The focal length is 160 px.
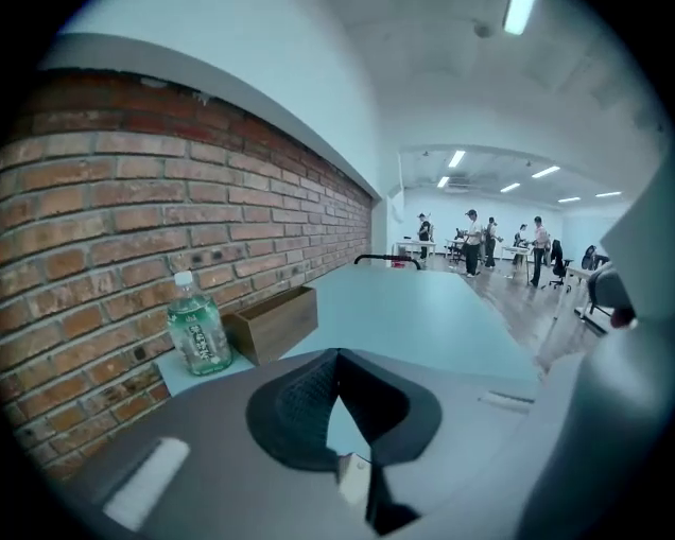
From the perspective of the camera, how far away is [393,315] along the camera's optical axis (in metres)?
0.47

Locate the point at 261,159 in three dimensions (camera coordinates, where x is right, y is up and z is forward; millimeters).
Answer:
(-263, 387, 460)

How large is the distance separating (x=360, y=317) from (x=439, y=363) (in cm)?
24.7

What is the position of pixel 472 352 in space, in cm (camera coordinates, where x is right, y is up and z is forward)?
(30.9, -18.8, 27.6)

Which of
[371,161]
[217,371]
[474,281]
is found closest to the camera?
[217,371]

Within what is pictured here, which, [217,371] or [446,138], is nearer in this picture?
[217,371]

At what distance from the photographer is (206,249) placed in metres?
0.35

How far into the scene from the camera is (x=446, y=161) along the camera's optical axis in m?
3.45

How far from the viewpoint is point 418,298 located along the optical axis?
1.907ft

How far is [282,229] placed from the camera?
604 mm

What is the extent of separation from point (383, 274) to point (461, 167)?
5.54 metres

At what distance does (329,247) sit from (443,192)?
595.0cm

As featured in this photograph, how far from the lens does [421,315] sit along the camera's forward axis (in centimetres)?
45.9

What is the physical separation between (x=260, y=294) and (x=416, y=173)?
589.7 centimetres

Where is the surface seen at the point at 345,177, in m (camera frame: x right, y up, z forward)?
(0.061, 0.695, 1.100)

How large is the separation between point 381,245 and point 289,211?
1.51m

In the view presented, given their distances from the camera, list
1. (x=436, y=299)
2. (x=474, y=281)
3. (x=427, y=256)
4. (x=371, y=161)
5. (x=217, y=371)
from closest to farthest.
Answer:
(x=217, y=371) → (x=436, y=299) → (x=371, y=161) → (x=474, y=281) → (x=427, y=256)

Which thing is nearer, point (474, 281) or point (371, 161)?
point (371, 161)

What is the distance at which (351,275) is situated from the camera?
0.92m

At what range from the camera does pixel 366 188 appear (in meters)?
1.35

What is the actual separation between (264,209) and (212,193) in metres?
0.19

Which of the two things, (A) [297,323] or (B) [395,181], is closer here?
(A) [297,323]

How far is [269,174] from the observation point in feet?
1.65
